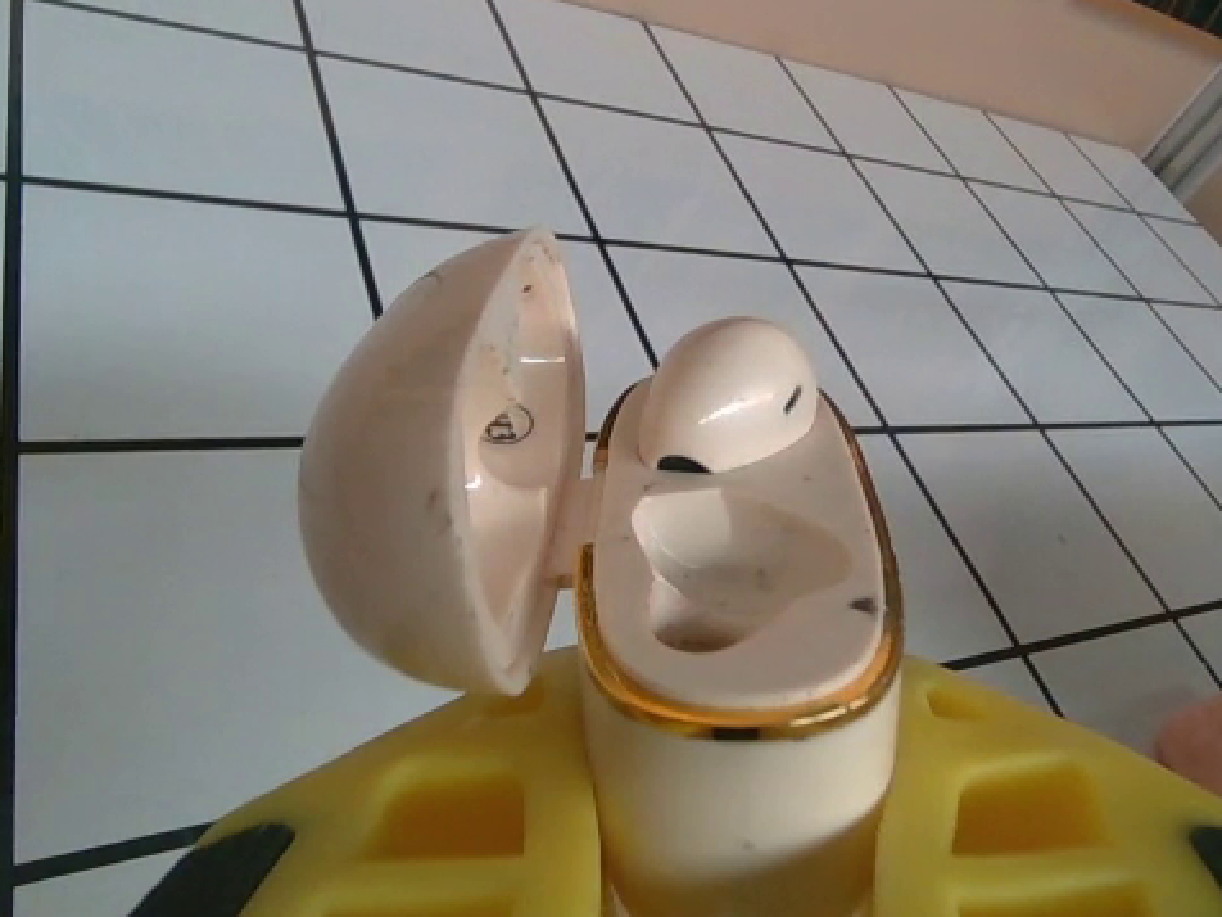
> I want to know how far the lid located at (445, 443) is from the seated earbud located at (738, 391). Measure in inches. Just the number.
1.2
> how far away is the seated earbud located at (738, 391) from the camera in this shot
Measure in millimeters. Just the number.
83
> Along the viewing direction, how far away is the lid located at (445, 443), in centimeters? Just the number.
5.9
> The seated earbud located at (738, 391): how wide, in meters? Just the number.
0.015
